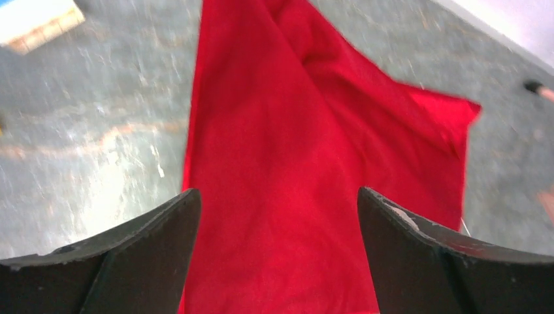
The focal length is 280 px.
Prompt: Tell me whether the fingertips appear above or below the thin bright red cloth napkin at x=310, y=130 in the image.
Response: Below.

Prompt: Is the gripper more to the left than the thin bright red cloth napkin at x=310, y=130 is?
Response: Yes.

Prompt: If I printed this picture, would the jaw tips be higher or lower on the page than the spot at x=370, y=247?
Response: Higher.

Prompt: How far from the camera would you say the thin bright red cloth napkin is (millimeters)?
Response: 357 mm.

